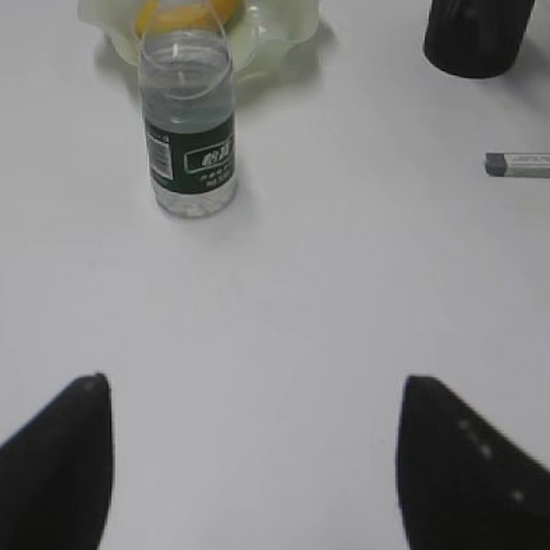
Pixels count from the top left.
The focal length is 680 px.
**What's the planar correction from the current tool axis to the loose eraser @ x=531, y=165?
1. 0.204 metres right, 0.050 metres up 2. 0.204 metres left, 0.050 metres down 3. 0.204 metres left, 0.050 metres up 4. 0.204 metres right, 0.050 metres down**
4.

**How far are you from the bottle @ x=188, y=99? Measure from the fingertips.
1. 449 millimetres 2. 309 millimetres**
2.

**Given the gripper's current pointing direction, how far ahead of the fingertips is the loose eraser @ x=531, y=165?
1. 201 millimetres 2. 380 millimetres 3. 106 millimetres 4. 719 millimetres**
2.

